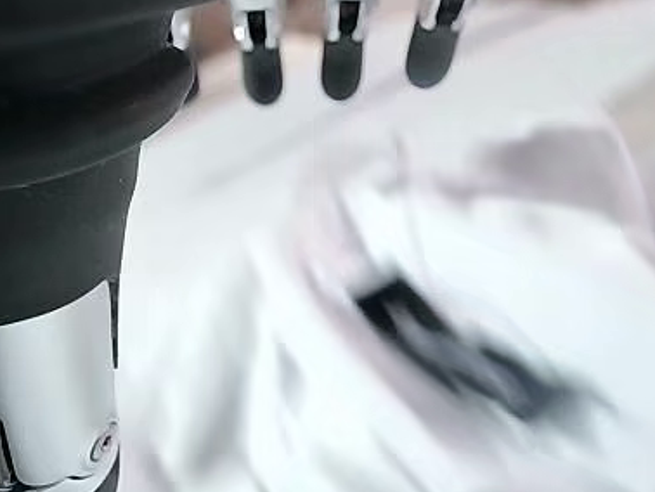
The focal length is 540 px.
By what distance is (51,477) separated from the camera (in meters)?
0.08

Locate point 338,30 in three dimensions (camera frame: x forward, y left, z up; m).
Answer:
(0.166, -0.003, 0.066)

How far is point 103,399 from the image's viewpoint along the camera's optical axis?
82 millimetres

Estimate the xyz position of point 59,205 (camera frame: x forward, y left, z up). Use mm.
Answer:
(58, 30, 5)

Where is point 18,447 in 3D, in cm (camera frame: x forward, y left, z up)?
(7.4, 4.4, -2.9)

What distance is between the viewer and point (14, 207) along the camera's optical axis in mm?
54

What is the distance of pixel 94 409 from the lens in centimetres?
8.1

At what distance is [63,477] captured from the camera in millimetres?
82

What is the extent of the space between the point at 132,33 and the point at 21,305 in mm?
34

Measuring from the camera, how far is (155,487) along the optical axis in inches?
7.60

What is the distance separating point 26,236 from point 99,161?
0.45 inches

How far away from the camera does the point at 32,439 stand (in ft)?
0.24

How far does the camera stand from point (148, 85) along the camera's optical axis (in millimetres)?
61

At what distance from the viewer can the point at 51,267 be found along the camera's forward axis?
0.06 m
